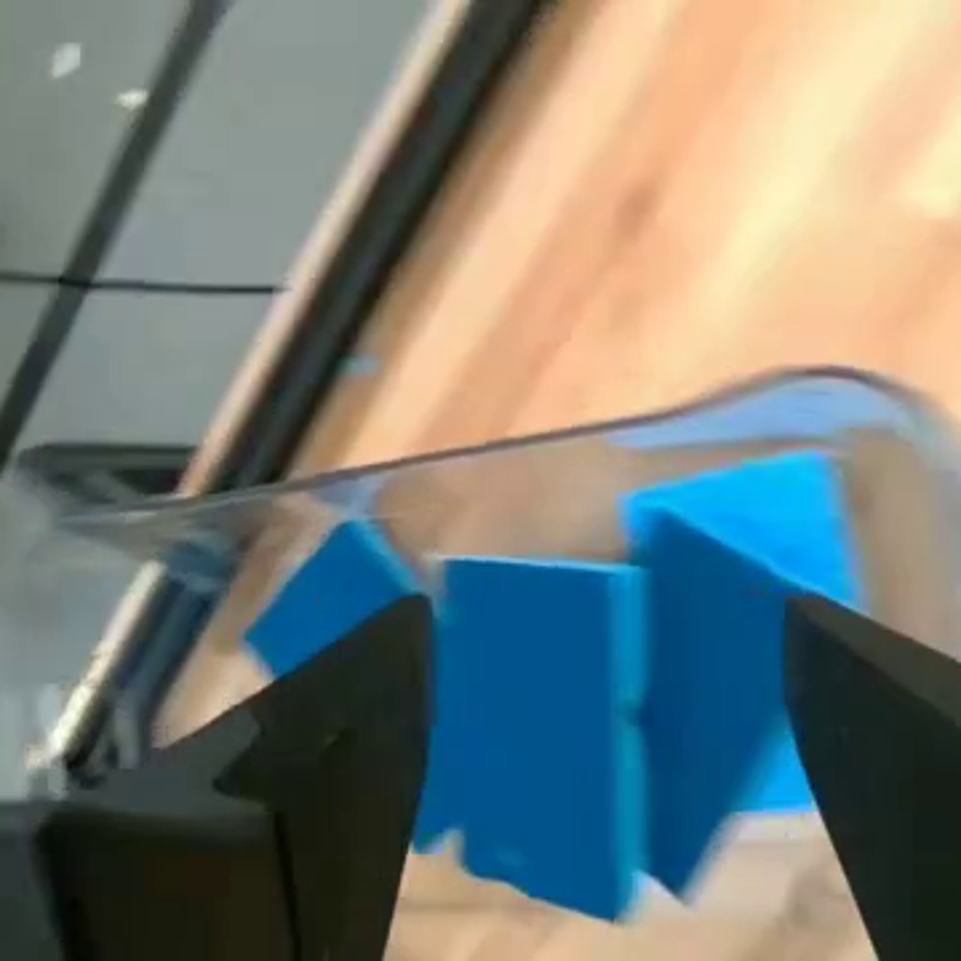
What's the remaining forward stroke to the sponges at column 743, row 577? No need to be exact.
12 cm.
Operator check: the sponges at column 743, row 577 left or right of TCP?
Right.
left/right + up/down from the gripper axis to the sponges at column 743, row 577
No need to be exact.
5 cm to the right, then 5 cm down.
